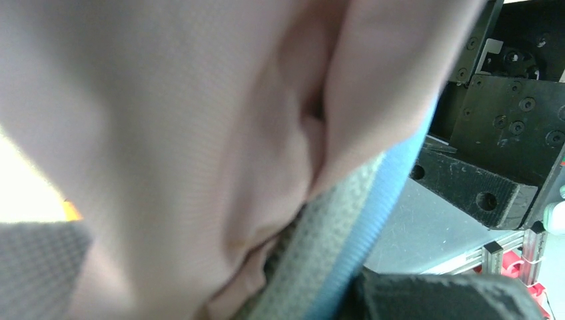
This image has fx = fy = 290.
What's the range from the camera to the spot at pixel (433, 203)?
Its depth is about 0.552 m.

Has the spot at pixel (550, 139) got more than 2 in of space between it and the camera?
Yes.

